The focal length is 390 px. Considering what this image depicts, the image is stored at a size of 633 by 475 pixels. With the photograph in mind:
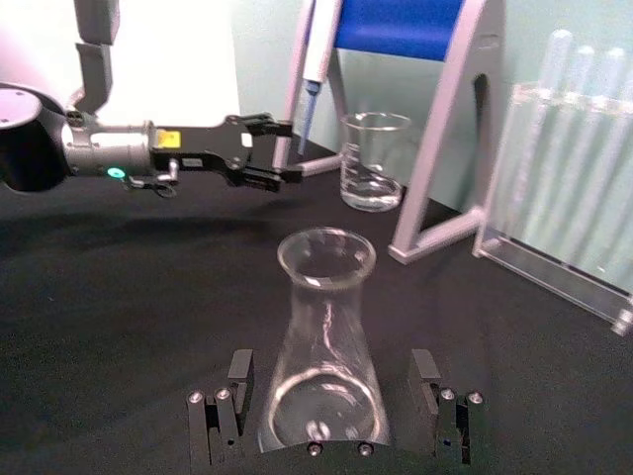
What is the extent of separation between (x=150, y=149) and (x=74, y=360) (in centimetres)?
19.8

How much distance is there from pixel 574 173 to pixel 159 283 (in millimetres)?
437

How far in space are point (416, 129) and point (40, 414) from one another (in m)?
0.54

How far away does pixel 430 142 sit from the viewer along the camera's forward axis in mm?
388

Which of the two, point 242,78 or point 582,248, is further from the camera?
point 242,78

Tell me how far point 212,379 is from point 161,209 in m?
0.32

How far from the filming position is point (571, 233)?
0.42 metres

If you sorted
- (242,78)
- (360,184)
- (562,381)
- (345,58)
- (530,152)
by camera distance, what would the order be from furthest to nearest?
(242,78) > (345,58) > (360,184) > (530,152) > (562,381)

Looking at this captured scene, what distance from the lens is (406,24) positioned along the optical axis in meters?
0.41

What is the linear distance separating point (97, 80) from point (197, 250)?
0.669ft

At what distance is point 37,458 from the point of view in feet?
0.80

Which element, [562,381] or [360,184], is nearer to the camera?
[562,381]

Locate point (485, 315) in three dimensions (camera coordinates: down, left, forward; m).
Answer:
(0.072, -0.159, 0.360)

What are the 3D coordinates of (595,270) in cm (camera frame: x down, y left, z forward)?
(3.5, -29.8, 40.8)

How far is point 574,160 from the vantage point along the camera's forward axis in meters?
0.39

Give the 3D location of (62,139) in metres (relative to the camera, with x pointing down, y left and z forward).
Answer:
(-0.091, 0.230, 0.354)

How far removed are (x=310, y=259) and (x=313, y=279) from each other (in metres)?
0.03

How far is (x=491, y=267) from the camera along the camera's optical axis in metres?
0.42

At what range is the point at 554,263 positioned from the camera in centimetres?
41.3

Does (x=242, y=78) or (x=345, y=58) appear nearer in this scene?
(x=345, y=58)

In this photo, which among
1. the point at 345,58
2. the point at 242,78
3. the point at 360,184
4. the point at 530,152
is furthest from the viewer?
the point at 242,78

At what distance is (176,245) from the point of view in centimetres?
46.3

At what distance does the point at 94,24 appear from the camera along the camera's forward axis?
0.28m
